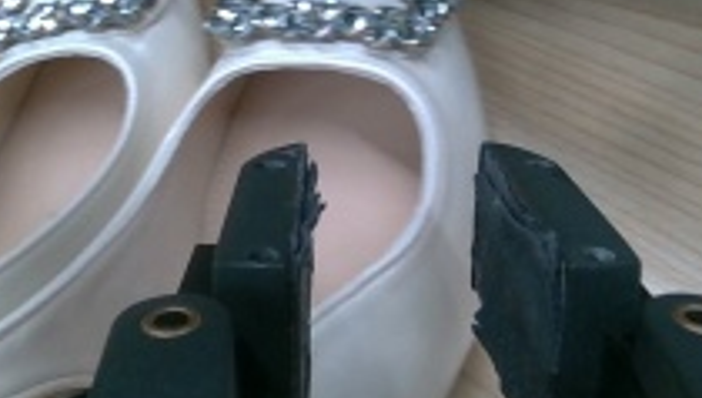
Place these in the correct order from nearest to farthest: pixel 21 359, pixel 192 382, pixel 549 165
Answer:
pixel 192 382 < pixel 549 165 < pixel 21 359

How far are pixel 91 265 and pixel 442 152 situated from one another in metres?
0.076

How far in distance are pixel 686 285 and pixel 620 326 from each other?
95 millimetres

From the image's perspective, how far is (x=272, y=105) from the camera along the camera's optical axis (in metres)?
0.187

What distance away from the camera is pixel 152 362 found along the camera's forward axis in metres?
0.066

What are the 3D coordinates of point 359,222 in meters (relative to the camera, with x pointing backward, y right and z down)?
(-0.182, 0.002, 0.006)

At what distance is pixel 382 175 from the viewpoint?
0.181 metres

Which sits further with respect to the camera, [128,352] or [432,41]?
[432,41]

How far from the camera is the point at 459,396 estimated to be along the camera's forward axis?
164 millimetres

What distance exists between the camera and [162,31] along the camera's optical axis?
183 mm

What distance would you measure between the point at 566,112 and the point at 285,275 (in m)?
0.128

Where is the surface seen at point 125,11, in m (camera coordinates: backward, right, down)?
(-0.179, -0.057, -0.047)

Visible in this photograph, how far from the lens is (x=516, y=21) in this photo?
0.647 ft

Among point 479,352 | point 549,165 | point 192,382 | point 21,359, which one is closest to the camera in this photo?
point 192,382

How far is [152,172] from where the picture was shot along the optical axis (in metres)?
0.166

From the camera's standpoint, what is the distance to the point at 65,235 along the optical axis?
15.4 centimetres

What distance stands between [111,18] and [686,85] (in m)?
0.143

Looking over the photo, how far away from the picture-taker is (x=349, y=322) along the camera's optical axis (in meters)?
0.120

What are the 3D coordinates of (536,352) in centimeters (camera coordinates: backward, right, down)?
(-8.1, 2.0, 1.7)

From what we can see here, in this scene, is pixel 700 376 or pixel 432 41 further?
pixel 432 41

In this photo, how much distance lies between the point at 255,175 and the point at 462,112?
3.12 inches

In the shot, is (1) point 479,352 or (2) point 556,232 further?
(1) point 479,352
